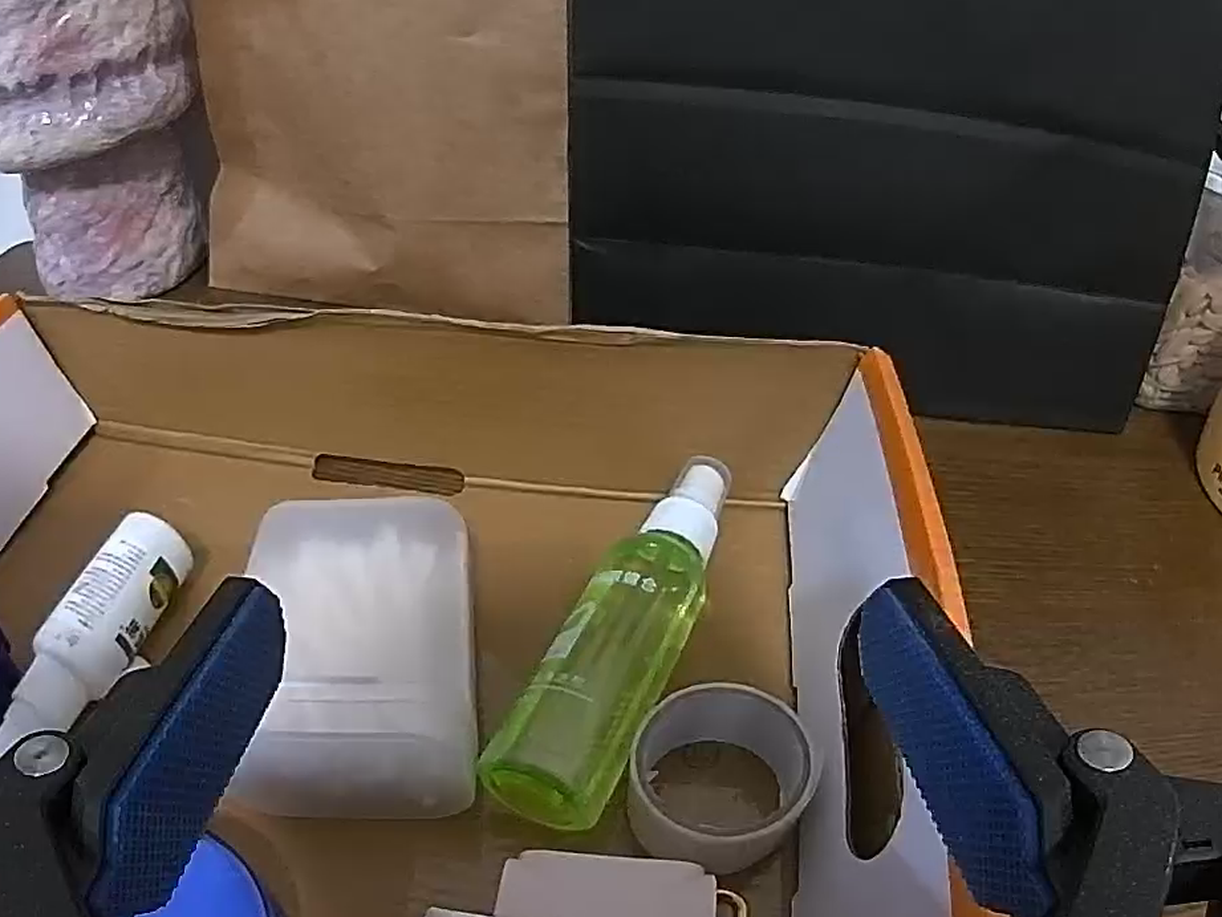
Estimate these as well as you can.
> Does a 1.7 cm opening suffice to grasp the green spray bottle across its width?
No
